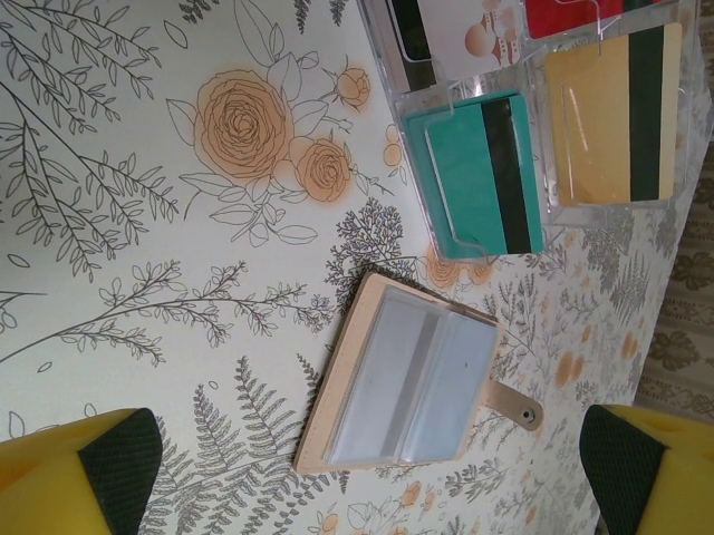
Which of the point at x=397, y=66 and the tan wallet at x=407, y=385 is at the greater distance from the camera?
The farther one is the tan wallet at x=407, y=385.
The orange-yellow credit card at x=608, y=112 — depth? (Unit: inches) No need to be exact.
Roughly 8 in.
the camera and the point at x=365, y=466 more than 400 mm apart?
no
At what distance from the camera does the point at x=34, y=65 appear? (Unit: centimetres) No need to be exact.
Maybe 12 cm.
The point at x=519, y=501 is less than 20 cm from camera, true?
no
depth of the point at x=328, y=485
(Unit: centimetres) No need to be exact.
23 cm or so.
